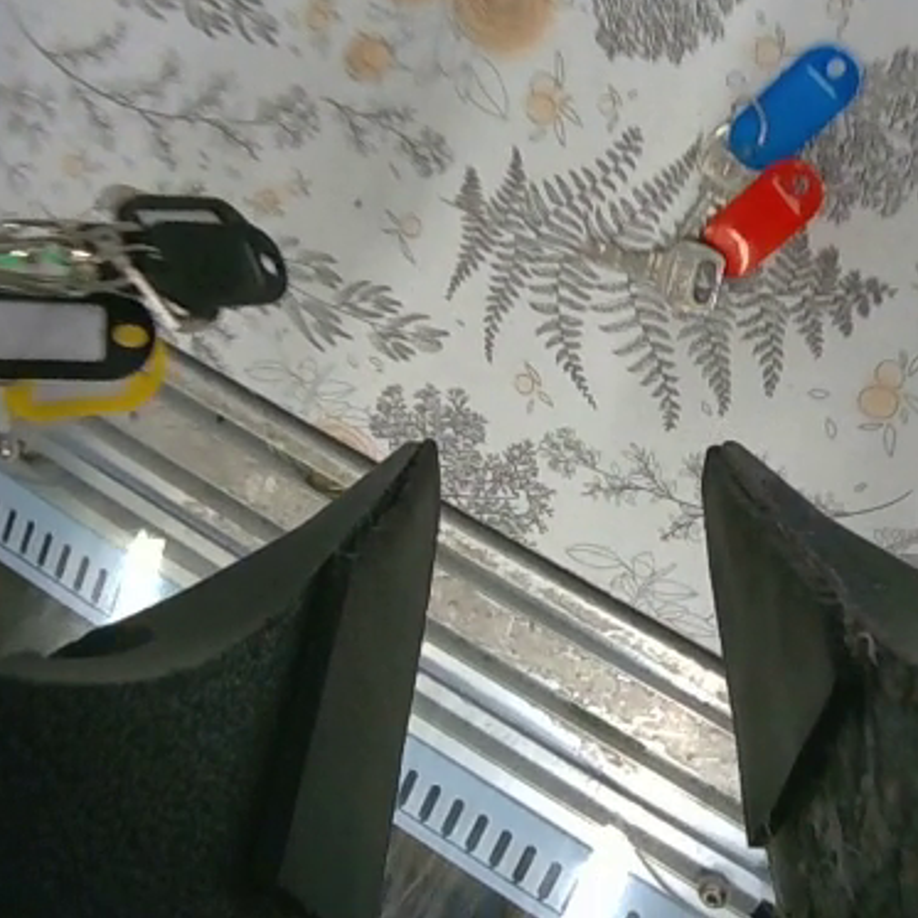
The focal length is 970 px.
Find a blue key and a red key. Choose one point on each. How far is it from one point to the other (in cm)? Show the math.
Blue key: at (810, 92), depth ≈ 31.2 cm
Red key: at (778, 203), depth ≈ 31.0 cm
Offset in the image plane ≈ 3.8 cm
Depth offset = 31.2 − 31.0 = 0.2 cm
Straight-line distance = √(offset in the image plane² + depth offset²) = √(3.8² + 0.2²) = 3.8 cm
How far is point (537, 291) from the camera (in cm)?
35.3
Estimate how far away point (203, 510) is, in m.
0.406
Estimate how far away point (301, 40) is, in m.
0.371
